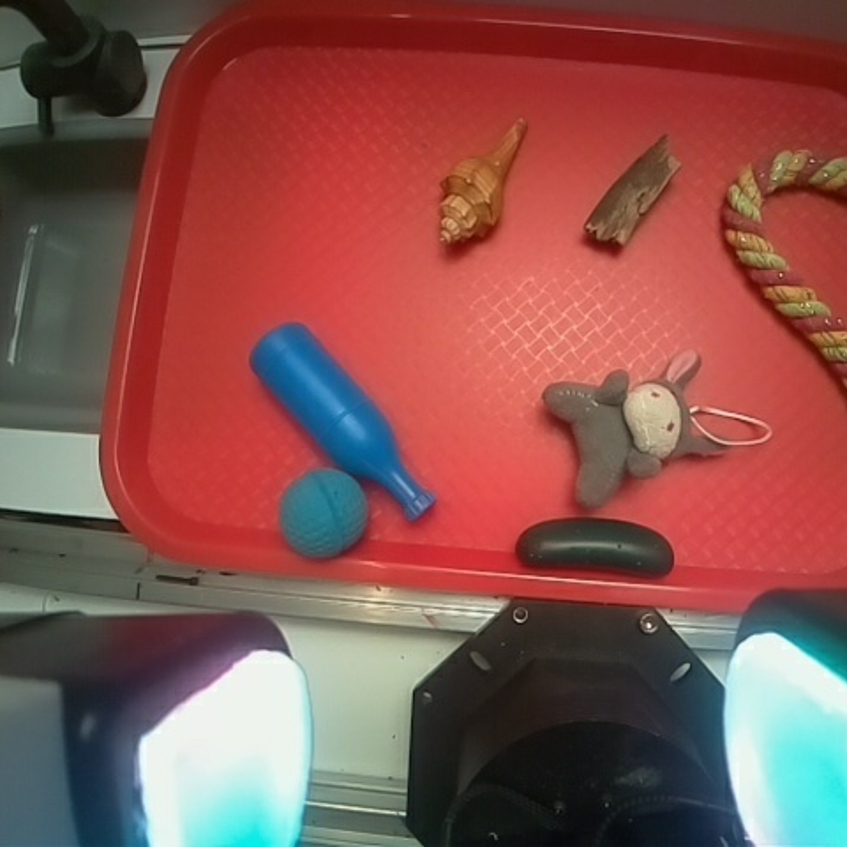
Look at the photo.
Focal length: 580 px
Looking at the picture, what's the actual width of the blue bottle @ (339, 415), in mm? 32 mm.
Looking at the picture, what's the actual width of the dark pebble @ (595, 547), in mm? 23 mm.
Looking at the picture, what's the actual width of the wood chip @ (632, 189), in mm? 22 mm.
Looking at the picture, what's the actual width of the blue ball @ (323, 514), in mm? 41 mm.
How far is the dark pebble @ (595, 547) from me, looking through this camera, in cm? 26.3 cm.
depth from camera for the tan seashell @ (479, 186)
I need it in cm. 27.8 cm.
